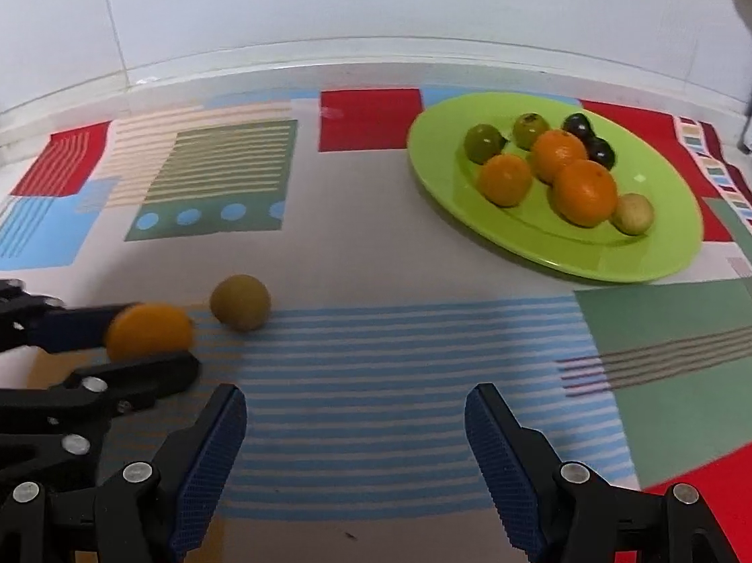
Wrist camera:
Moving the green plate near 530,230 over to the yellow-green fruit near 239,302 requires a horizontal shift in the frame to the left.
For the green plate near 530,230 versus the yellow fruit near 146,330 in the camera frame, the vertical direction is up.
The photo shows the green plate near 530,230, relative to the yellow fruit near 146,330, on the right.
